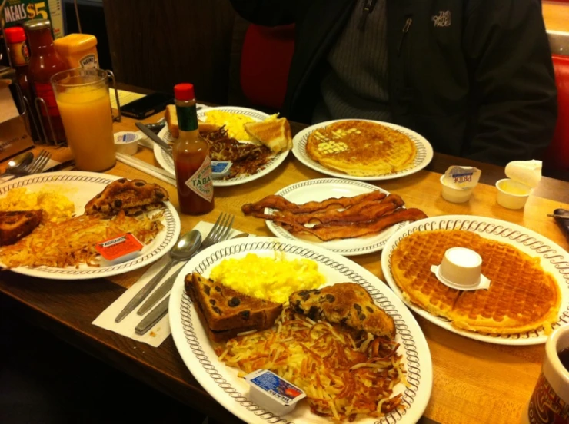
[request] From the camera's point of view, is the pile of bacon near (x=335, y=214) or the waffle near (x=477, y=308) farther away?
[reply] pile of bacon
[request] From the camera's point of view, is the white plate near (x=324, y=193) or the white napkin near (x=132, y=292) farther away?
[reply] white plate
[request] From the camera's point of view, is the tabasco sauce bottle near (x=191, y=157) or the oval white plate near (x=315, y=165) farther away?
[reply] oval white plate
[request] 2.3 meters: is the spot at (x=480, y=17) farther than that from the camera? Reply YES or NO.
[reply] NO
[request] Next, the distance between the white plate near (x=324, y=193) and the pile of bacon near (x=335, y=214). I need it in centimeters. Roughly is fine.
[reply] 7
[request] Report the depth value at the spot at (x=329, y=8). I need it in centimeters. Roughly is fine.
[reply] 112
